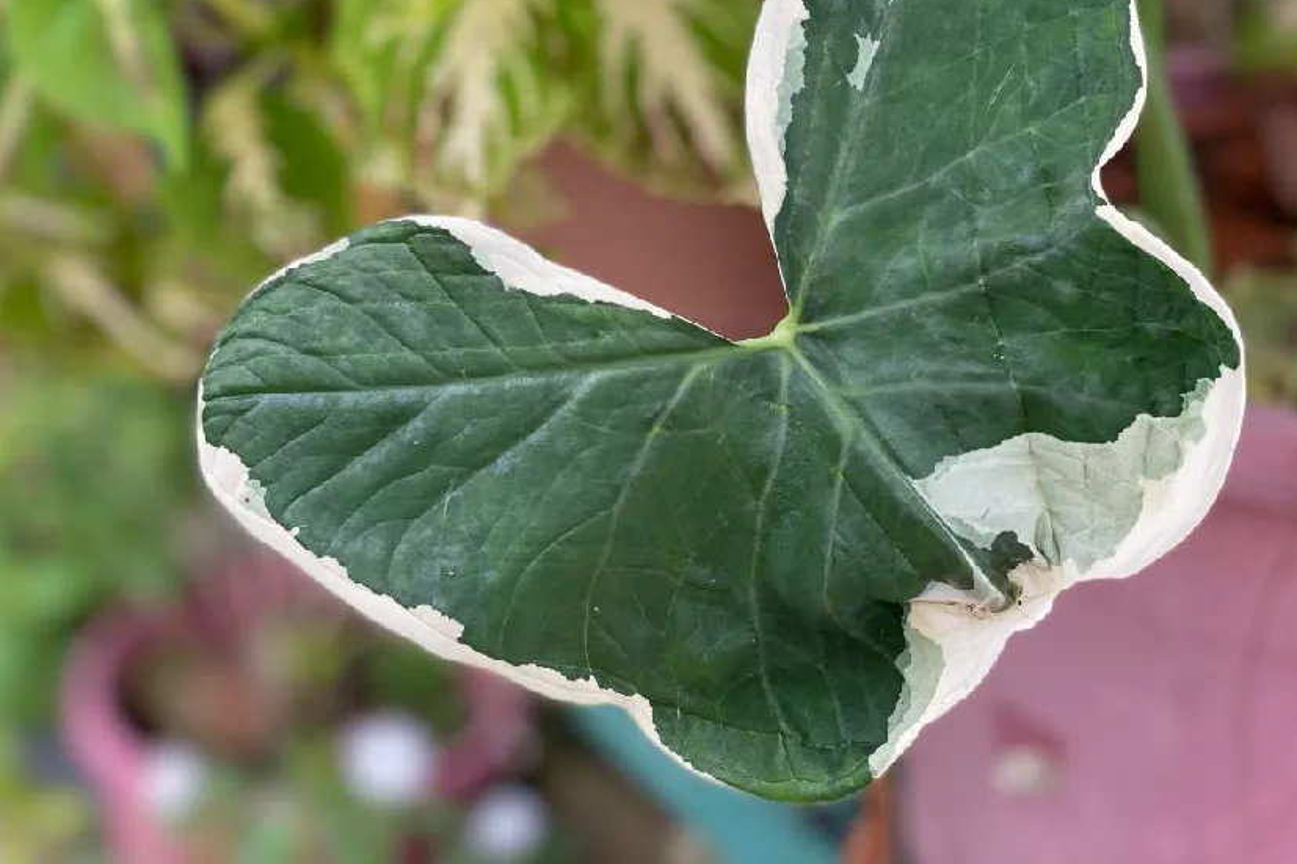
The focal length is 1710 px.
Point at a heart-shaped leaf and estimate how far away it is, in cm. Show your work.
Location: (828, 424)
Edge pixels: (436, 651), (1134, 47)
Size in the image = √((1134 - 436)² + (651 - 47)²) = 923 px
True size ≈ 15.5 cm
Distance from the camera = focal length · true size / size in the image = 1710 · 15.5 / 923 = 28.7 cm
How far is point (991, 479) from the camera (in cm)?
28.5
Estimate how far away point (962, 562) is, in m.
0.281
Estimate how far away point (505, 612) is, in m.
0.287
